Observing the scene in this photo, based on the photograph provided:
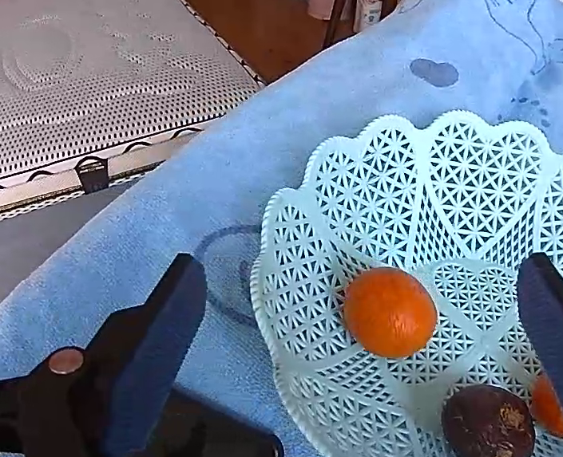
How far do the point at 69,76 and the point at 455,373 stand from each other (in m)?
1.152

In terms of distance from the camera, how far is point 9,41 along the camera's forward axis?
48.60 inches

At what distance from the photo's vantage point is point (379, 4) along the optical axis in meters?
1.869

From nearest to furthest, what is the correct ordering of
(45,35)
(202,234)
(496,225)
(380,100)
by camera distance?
(202,234), (496,225), (380,100), (45,35)

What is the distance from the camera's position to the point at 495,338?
8.44 inches

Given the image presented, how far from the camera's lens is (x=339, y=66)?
1.000 ft

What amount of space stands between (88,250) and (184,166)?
6.5cm

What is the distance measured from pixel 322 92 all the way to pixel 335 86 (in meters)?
0.011

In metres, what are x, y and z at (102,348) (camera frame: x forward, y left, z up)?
(0.084, 0.033, -0.023)

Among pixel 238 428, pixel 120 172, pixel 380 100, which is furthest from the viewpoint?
pixel 120 172

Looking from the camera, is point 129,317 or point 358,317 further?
point 358,317

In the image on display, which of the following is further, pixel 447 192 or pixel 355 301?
pixel 447 192

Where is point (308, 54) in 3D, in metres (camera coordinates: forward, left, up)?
(2.024, -0.108, 0.746)

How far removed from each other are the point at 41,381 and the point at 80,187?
91.5 centimetres

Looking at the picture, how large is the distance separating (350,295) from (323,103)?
12.5 cm

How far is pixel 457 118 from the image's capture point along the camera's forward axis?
0.242 metres

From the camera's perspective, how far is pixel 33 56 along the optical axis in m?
1.157

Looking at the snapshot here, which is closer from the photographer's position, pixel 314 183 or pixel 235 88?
pixel 314 183

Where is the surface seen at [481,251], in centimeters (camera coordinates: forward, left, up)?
(24.9, -10.6, -1.5)

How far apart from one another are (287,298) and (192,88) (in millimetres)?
961

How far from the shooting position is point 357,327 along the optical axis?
0.645 ft

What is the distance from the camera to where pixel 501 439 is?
0.511 feet

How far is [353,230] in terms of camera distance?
23.0 centimetres
